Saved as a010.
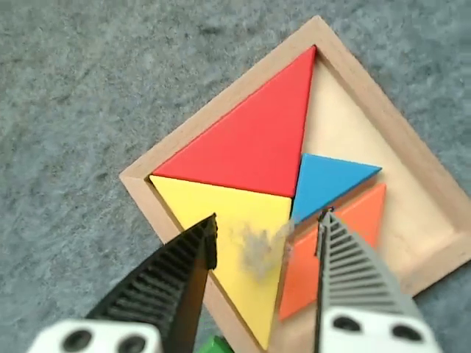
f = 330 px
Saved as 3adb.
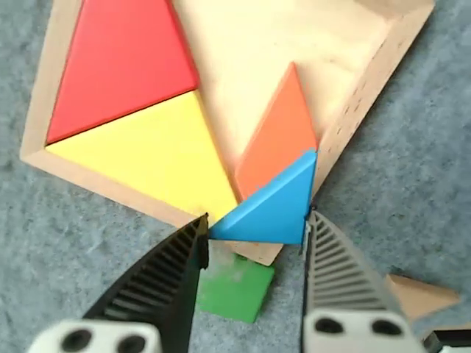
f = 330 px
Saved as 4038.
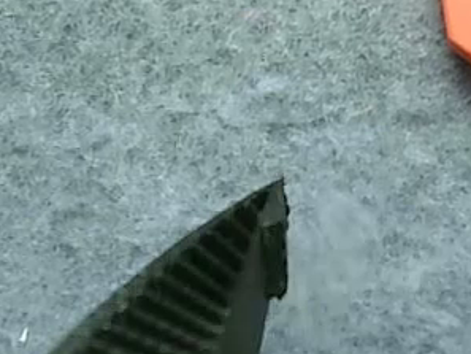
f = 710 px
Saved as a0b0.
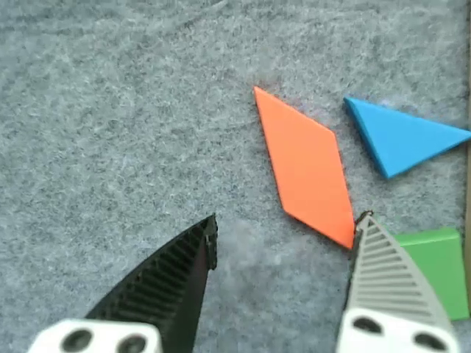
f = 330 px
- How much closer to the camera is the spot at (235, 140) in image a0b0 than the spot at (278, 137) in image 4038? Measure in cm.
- 2.5 cm
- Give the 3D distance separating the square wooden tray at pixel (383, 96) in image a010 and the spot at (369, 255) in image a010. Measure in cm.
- approx. 7.7 cm
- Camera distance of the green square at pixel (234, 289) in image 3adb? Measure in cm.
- approx. 15.7 cm
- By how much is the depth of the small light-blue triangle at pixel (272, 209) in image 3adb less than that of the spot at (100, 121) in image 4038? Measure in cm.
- 5.4 cm
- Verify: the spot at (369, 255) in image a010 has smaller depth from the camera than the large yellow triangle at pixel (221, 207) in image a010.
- yes
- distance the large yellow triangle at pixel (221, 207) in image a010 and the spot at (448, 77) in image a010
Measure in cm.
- approx. 11.6 cm
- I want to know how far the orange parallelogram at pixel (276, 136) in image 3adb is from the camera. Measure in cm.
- approx. 12.9 cm
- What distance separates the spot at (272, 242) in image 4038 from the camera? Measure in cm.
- approx. 11.8 cm
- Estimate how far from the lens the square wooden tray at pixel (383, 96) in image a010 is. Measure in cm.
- approx. 14.4 cm
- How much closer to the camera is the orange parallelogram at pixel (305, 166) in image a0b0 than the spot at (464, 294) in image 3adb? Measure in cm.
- 3.6 cm
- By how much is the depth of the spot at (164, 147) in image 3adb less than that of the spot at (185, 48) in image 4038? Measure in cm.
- 3.6 cm
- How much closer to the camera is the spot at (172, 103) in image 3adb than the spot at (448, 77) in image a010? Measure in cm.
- 2.1 cm
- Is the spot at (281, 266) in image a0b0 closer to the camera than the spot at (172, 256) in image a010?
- no
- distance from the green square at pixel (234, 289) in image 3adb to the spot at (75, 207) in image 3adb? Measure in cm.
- approx. 8.5 cm
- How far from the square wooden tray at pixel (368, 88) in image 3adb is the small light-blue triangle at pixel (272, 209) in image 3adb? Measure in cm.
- approx. 5.7 cm
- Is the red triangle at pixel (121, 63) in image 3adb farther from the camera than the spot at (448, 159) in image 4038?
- no
